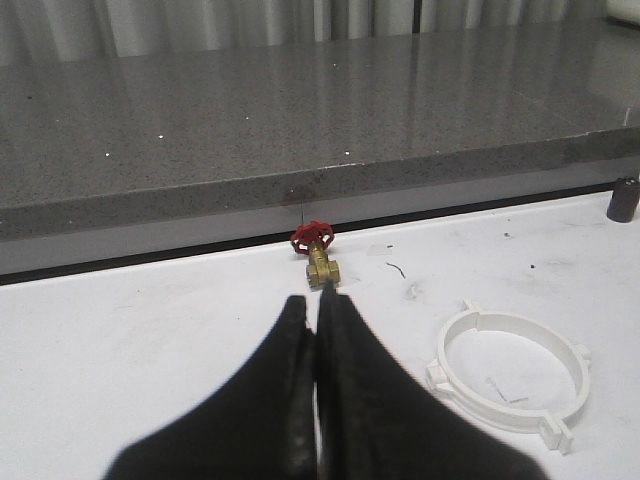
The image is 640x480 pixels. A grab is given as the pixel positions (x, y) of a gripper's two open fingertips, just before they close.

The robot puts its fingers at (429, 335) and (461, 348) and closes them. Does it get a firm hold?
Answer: Yes

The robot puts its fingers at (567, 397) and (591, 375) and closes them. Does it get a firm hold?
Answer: No

